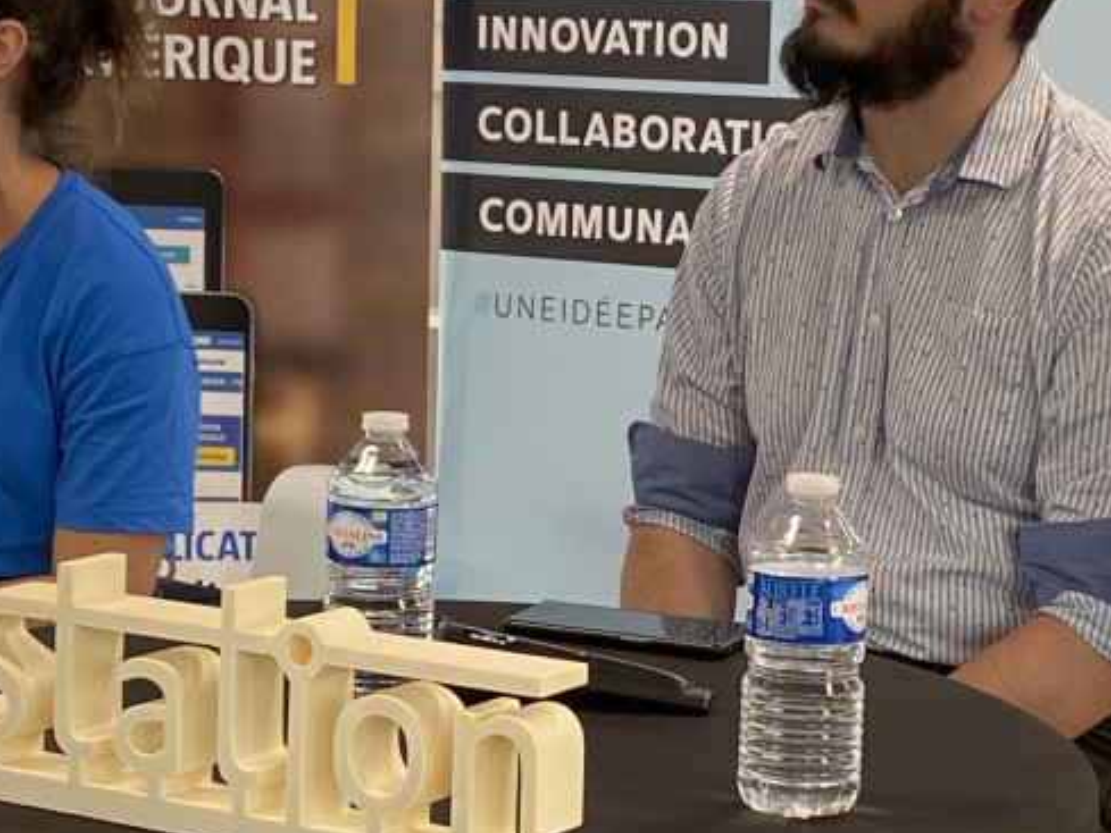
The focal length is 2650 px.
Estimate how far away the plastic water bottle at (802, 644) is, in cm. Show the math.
Edges: (812, 473), (797, 818)
Actual size across the line of sight: about 19.1 cm
Size in pixels = sqrt((812 - 797)^2 + (818 - 473)^2) = 345 px
Distance = focal length * actual size / size in pixels = 2650 * 19.1 / 345 = 146.7 cm
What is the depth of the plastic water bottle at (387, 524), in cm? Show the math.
Edges: (381, 411), (378, 630)
Actual size across the line of sight: about 14.5 cm
Size in pixels = sqrt((381 - 378)^2 + (630 - 411)^2) = 219 px
Distance = focal length * actual size / size in pixels = 2650 * 14.5 / 219 = 175.5 cm
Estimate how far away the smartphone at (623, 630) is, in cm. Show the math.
Edges: (509, 616), (744, 642)
Actual size across the line of sight: about 16.2 cm
Size in pixels = sqrt((744 - 509)^2 + (642 - 616)^2) = 236 px
Distance = focal length * actual size / size in pixels = 2650 * 16.2 / 236 = 181.9 cm
